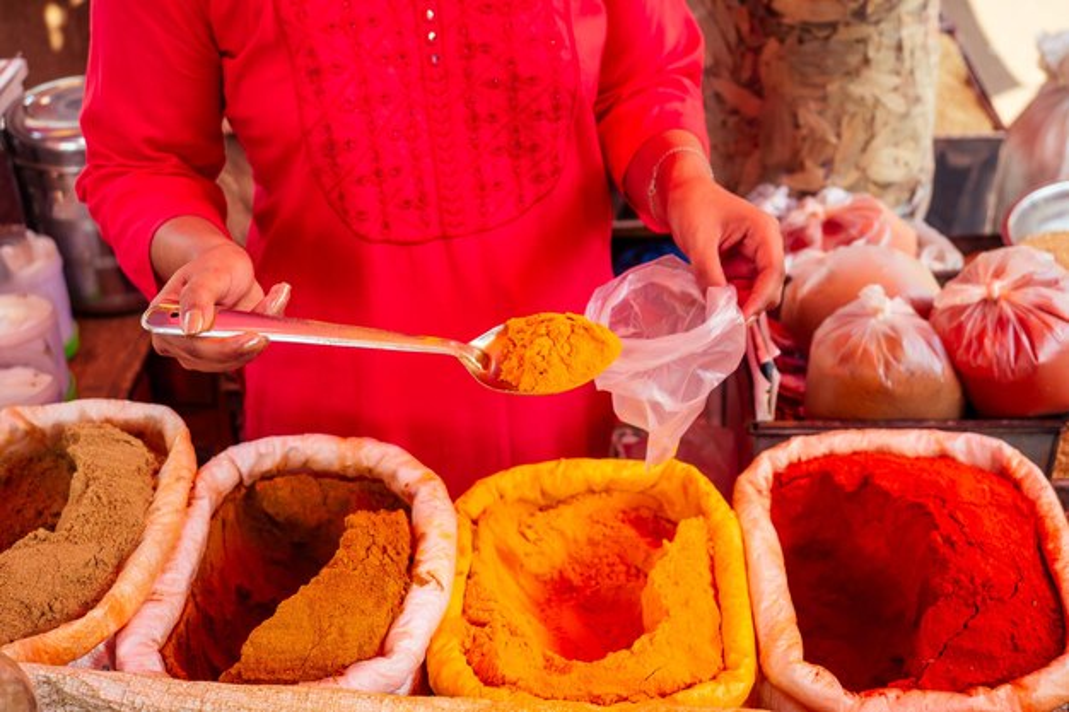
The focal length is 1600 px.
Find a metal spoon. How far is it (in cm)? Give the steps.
Location: (340, 337)
Opposite edges: (146, 313), (497, 357)
Size in the image = √((497 - 146)² + (357 - 313)²) = 354 px
True size ≈ 23.0 cm
Depth = focal length × true size / size in the image = 1600 × 23.0 / 354 = 104.0 cm
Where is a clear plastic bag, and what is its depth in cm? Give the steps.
Location: (666, 347)
Opposite edges: (661, 461), (671, 255)
Size in the image = √((671 - 661)² + (461 - 255)²) = 206 px
True size ≈ 14.1 cm
Depth = focal length × true size / size in the image = 1600 × 14.1 / 206 = 109.5 cm
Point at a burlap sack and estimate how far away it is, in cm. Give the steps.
Location: (345, 466)
Opposite edges: (168, 566), (455, 535)
Size in the image = √((455 - 168)² + (566 - 535)²) = 289 px
True size ≈ 18.6 cm
Depth = focal length × true size / size in the image = 1600 × 18.6 / 289 = 103.0 cm
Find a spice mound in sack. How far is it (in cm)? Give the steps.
Location: (916, 572)
Opposite edges: (772, 501), (1063, 647)
Size in the image = √((1063 - 772)² + (647 - 501)²) = 326 px
True size ≈ 22.0 cm
Depth = focal length × true size / size in the image = 1600 × 22.0 / 326 = 108.0 cm
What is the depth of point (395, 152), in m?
1.226
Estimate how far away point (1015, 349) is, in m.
1.327
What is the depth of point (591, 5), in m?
1.242
